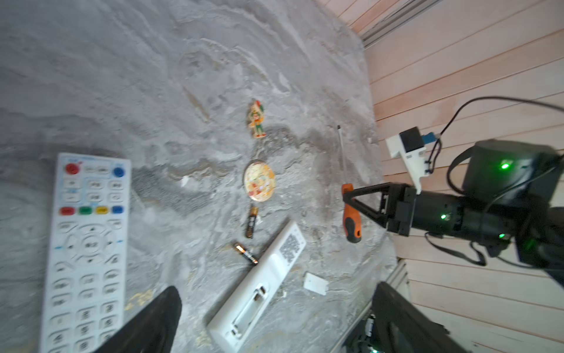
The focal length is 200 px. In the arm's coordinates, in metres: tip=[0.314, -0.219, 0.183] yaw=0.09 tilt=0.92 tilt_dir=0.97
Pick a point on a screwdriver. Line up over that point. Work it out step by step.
Screwdriver: pixel (351, 215)
Going straight down, the gripper lands at: (175, 256)
Offset right in the picture ≈ 0.275 m
Offset up in the picture ≈ 0.046 m
Picture right, in the arm's axes = (cos(yaw), sin(yaw)) = (cos(0.09), sin(0.09)) = (0.996, 0.090)
Picture up, in the arm's axes = (-sin(yaw), cos(yaw)) = (-0.090, 0.996)
Move = offset right · picture right + offset up · picture up = 0.275 · (0.996, 0.090) + 0.046 · (-0.090, 0.996) = (0.270, 0.071) m
Target = tip + move = (0.314, -0.219) + (0.270, 0.071) = (0.584, -0.148) m
Length of the move = √(0.270² + 0.071²) = 0.279 m
Lined up already (within 0.02 m)? 0.279 ≥ 0.02, so no
